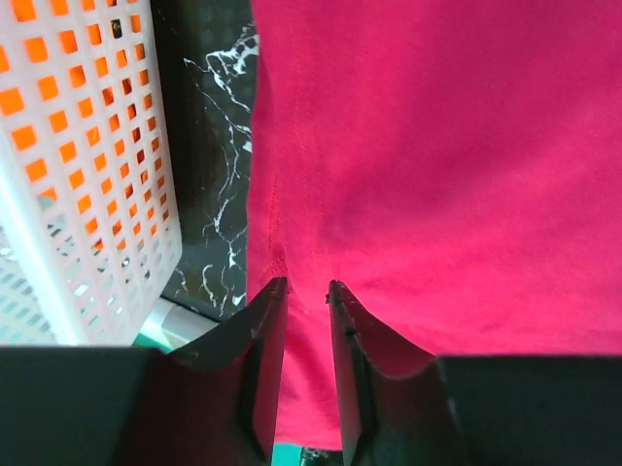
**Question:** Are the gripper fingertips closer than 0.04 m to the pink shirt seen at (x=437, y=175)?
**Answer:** nope

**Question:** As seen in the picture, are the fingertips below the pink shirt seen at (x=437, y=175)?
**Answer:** yep

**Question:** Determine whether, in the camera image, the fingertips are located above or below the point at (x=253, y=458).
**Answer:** above

